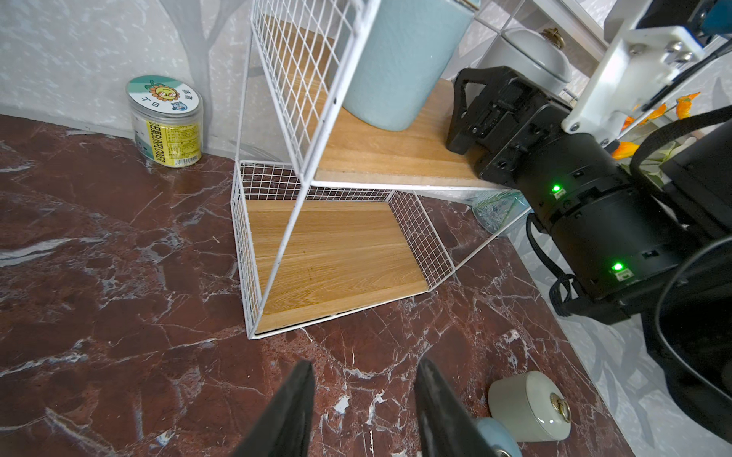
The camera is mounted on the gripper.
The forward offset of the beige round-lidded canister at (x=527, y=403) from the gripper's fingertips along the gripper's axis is 14.3 centimeters.
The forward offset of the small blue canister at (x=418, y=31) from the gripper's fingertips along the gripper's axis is 11.4 centimeters.
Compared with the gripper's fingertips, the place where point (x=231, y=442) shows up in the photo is lower.
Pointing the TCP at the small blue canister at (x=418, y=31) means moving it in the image up.
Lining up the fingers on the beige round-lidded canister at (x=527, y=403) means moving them 21.8 centimeters right and 26.4 centimeters down.
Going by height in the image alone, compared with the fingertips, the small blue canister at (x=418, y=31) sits higher.
